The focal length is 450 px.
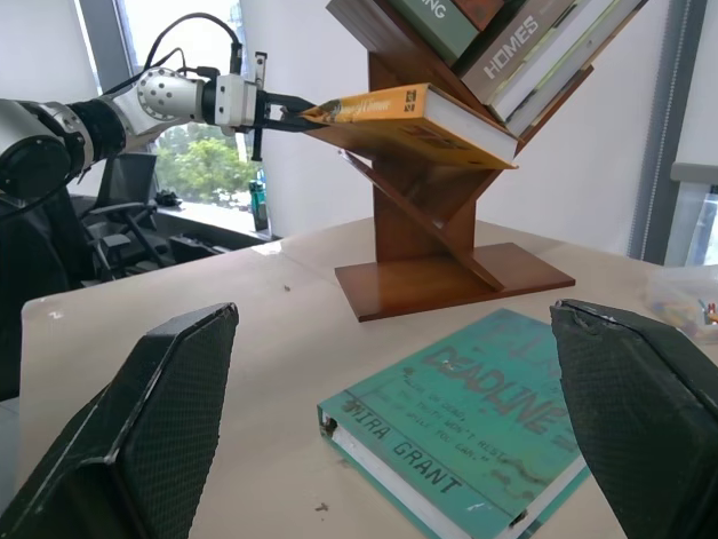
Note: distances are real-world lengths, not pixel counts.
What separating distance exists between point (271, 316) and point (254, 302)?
0.187 ft

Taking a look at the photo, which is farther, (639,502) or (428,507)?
(428,507)

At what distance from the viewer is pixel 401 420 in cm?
33.0

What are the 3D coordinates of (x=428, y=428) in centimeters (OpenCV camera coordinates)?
(4.9, 11.3, 32.0)

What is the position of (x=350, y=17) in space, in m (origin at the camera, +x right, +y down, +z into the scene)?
(-0.010, -0.295, 0.521)

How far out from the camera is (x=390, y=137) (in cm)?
48.6

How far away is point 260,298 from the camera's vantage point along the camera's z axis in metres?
0.62

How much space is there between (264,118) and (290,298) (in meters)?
0.24

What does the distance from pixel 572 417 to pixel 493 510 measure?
7.78 inches

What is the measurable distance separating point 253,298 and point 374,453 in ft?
1.19

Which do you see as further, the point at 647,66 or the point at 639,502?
the point at 647,66

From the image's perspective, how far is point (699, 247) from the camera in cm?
85.6

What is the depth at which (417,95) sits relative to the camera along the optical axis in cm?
37.9

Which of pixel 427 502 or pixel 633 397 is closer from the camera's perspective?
pixel 633 397

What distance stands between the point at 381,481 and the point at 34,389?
0.37m

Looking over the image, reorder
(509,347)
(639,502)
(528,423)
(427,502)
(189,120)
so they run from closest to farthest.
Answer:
(639,502), (427,502), (528,423), (509,347), (189,120)

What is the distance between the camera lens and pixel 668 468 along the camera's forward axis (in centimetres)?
6.3

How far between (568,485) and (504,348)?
5.25 inches

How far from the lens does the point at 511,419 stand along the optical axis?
1.059ft

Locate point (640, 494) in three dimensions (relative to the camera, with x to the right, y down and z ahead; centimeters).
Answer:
(4.3, 3.5, 6.9)

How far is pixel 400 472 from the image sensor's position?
11.21 inches

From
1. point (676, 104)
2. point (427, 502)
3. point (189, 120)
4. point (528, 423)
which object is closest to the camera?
point (427, 502)

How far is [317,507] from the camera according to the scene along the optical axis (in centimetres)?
30.1
